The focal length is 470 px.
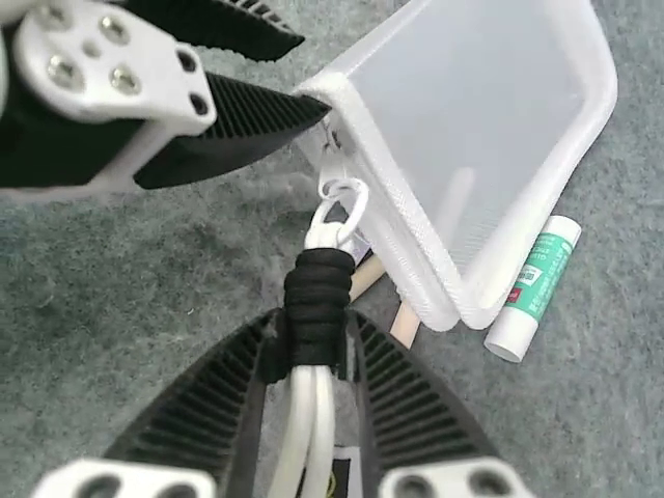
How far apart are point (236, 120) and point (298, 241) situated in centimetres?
11.4

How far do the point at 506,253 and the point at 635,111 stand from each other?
15.1 cm

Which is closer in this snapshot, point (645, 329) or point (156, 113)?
point (156, 113)

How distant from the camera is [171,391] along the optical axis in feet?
0.311

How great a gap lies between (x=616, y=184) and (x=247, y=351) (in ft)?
0.875

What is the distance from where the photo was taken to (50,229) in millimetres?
213

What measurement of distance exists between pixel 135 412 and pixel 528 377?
19.4 centimetres

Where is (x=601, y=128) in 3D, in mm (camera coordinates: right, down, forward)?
(160, -75, 290)

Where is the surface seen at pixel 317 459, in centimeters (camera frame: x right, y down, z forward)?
(-0.6, 5.5, 12.4)

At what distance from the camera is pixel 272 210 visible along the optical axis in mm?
236

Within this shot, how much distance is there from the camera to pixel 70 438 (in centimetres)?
19.8

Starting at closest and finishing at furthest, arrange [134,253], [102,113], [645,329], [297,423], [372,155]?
[102,113]
[297,423]
[372,155]
[134,253]
[645,329]

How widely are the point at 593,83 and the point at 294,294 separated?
0.263 m

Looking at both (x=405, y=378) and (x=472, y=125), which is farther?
(x=472, y=125)

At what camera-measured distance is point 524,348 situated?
23.6 cm

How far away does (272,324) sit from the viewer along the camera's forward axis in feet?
0.406

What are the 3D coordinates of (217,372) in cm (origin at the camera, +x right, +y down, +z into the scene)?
(-2.7, 2.7, 10.3)

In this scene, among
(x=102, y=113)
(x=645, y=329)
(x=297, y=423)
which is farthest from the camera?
(x=645, y=329)

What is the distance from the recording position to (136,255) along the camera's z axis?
21.8 centimetres

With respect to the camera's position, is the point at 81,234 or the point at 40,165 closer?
the point at 40,165

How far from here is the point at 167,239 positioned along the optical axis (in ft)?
0.729

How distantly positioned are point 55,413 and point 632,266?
1.016 feet

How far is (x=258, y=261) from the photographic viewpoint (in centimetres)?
22.9
